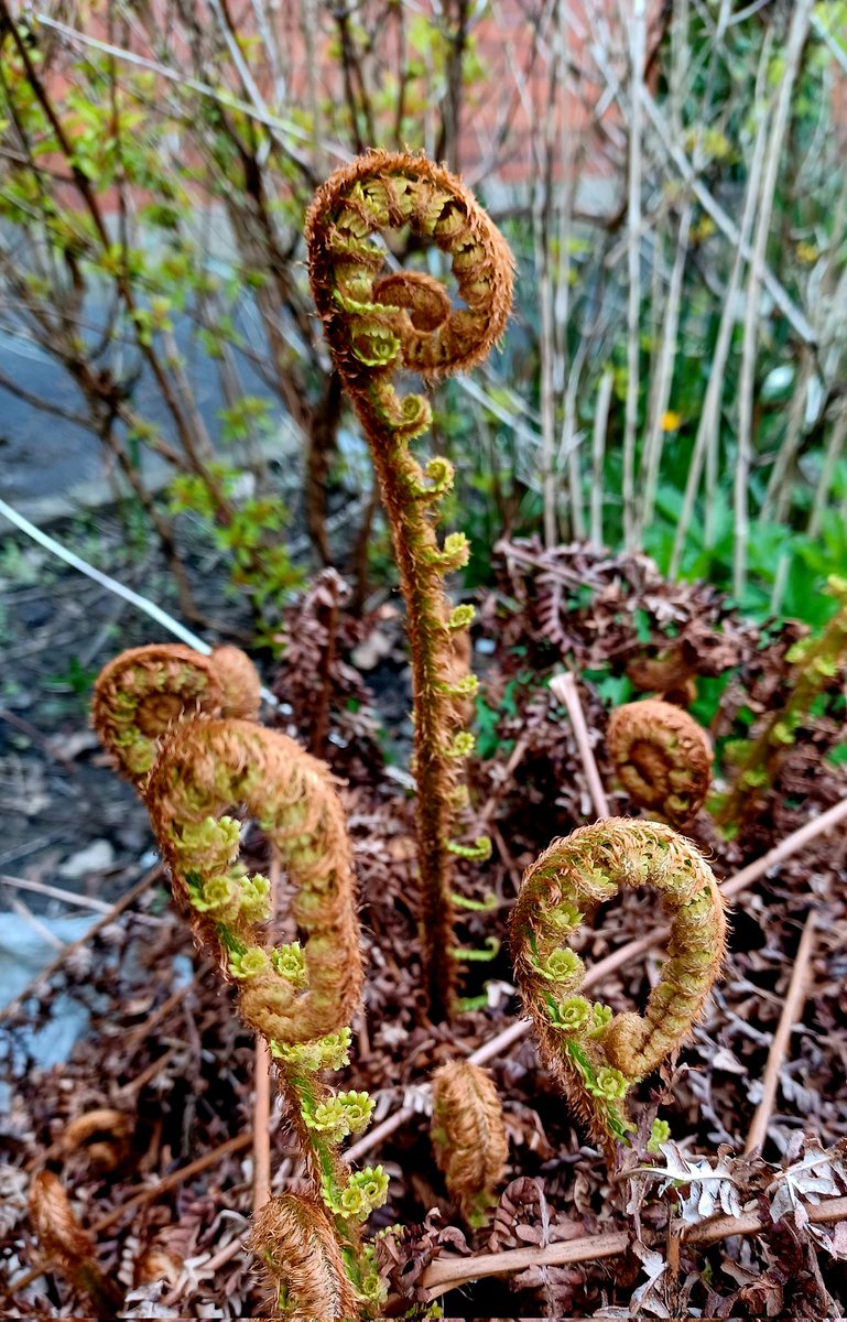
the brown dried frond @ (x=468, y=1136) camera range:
31.8 cm
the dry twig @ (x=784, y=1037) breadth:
0.4 cm
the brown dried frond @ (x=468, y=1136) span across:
1.9 cm
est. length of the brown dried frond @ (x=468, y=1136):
4.2 cm
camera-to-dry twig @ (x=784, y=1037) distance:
37.3 cm
